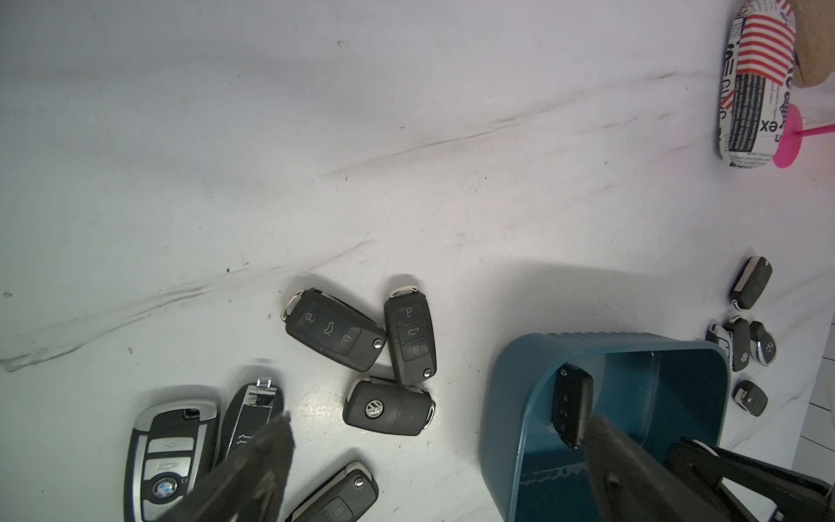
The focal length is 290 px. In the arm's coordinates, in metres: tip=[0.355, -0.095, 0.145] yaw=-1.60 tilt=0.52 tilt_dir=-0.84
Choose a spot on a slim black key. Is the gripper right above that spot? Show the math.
Slim black key: pixel (326, 325)
Going straight down, the gripper lands at: (362, 320)
Gap right in the image: about -0.024 m
Gap up in the image: about -0.001 m
Image right, in the arm's axes = (cos(yaw), sin(yaw)) = (cos(-1.60), sin(-1.60)) = (-0.029, -1.000)
Image up, in the arm's axes = (-sin(yaw), cos(yaw)) = (1.000, -0.029)
Move = gap right * image right + gap up * image up = -0.024 * (-0.029, -1.000) + (-0.001) * (1.000, -0.029) = (0.000, 0.024) m
Target = tip + move = (0.355, -0.095) + (0.000, 0.024) = (0.355, -0.071) m
Length of the move = sqrt(0.000^2 + 0.024^2) = 0.024 m
Lined up (within 0.02 m)? 0.024 >= 0.02, so no
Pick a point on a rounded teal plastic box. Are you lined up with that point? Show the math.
Rounded teal plastic box: pixel (662, 381)
Going straight down, the gripper lands at: (362, 320)
Gap right in the image: about 0.320 m
Gap up in the image: about -0.100 m
Image right, in the arm's axes = (cos(yaw), sin(yaw)) = (cos(-1.60), sin(-1.60)) = (-0.029, -1.000)
Image up, in the arm's axes = (-sin(yaw), cos(yaw)) = (1.000, -0.029)
Move = gap right * image right + gap up * image up = 0.320 * (-0.029, -1.000) + (-0.100) * (1.000, -0.029) = (-0.109, -0.317) m
Target = tip + move = (0.355, -0.095) + (-0.109, -0.317) = (0.246, -0.412) m
Length of the move = sqrt((-0.109)^2 + (-0.317)^2) = 0.335 m
Lined up (within 0.02 m)? 0.335 >= 0.02, so no
